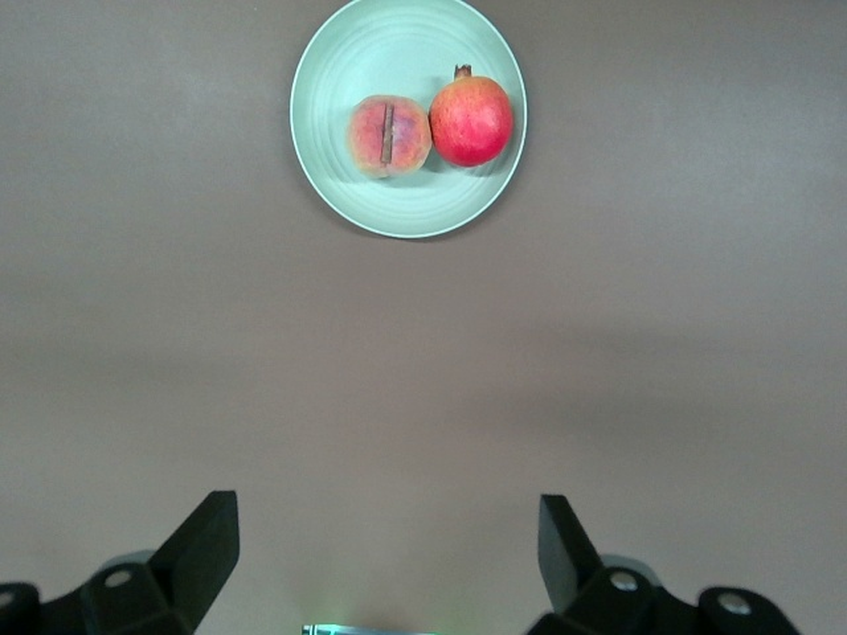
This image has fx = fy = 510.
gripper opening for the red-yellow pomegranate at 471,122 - 7.6 centimetres
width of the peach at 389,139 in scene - 7.5 centimetres
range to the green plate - 49.3 centimetres
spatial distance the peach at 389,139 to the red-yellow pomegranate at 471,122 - 7.4 centimetres
